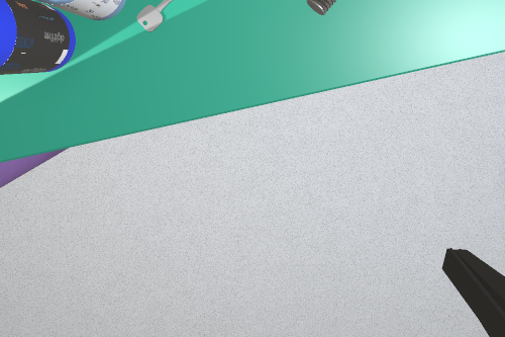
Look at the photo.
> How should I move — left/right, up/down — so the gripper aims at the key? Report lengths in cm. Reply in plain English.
Needs 4.9 cm left and 1.5 cm up to point at the key.
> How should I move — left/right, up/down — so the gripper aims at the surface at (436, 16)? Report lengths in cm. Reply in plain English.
Needs 19.9 cm right and 1.1 cm up to point at the surface at (436, 16).
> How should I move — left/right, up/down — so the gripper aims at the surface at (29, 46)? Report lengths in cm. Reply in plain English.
Needs 12.2 cm left and 0.7 cm up to point at the surface at (29, 46).
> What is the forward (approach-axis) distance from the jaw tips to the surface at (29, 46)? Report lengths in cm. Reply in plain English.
Estimated 19.7 cm.
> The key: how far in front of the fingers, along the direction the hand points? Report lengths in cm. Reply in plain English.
The key is 28.5 cm ahead.
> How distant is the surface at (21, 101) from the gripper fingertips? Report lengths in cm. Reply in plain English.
About 32.4 cm from the surface at (21, 101).
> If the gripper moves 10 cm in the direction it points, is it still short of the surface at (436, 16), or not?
yes
